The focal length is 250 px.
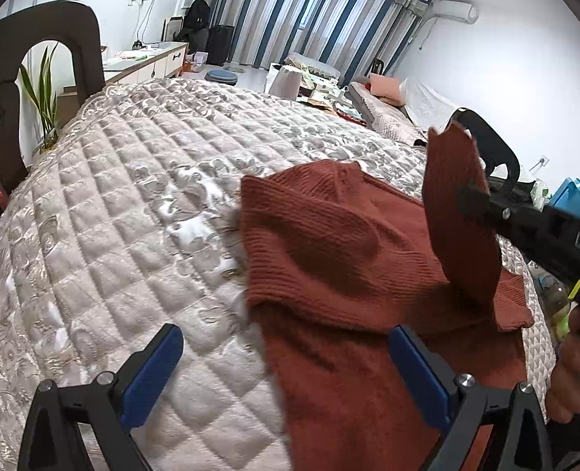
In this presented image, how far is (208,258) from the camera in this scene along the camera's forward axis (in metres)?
0.156

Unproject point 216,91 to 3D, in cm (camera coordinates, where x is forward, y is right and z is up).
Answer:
(33.4, -11.3, 22.8)

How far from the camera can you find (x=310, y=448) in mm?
92

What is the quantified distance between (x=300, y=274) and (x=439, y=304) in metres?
0.127

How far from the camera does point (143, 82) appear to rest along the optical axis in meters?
0.295

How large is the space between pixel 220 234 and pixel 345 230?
8.6 cm

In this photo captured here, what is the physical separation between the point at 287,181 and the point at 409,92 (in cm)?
352.3

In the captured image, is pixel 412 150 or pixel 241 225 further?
pixel 412 150

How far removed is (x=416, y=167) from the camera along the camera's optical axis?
15.93 inches

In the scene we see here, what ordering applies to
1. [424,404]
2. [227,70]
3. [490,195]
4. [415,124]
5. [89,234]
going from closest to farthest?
[424,404] → [490,195] → [89,234] → [415,124] → [227,70]

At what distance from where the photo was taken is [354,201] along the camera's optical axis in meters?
0.236

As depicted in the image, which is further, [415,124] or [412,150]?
[415,124]

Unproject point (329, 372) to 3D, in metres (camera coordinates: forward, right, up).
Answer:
(0.120, 0.022, -0.074)

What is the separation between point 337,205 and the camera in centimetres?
16.4

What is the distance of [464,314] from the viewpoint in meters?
0.176

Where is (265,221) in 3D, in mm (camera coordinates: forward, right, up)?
(154, -15, 8)

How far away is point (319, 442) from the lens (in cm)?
9.4

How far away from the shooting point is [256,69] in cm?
322.9

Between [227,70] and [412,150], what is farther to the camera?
[227,70]

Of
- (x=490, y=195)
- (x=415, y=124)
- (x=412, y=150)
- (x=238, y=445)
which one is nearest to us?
(x=238, y=445)

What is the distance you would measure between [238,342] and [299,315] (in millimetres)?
38

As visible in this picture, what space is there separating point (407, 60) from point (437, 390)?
454.9 cm

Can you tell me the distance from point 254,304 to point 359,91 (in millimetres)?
3201
